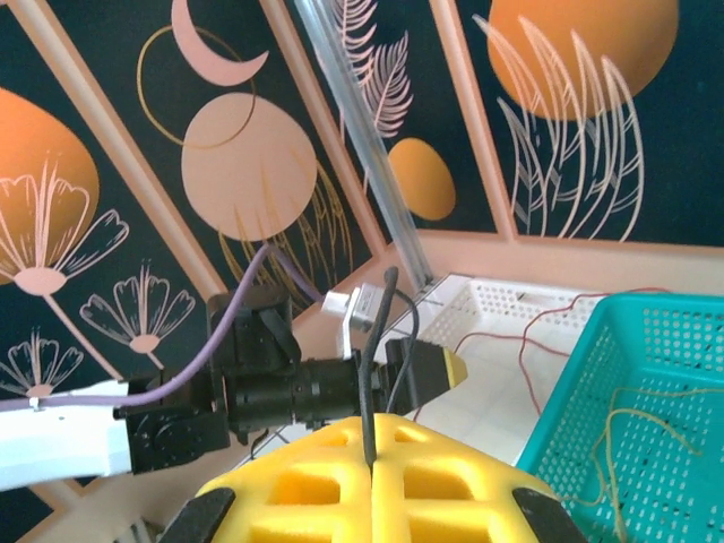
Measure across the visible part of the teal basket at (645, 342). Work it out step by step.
Actual size ≈ 25.4 cm
Edges: (621, 294), (621, 509)
Size in the image = 509 - 294 = 215 px
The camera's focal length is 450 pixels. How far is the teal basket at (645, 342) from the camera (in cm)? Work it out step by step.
Depth = focal length × actual size / size in the image = 450 × 25.4 / 215 = 53.2 cm
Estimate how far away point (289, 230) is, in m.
0.849
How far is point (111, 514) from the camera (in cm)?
71.1
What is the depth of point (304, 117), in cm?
83.8
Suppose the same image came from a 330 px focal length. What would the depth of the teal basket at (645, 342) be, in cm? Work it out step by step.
Depth = focal length × actual size / size in the image = 330 × 25.4 / 215 = 39.0 cm
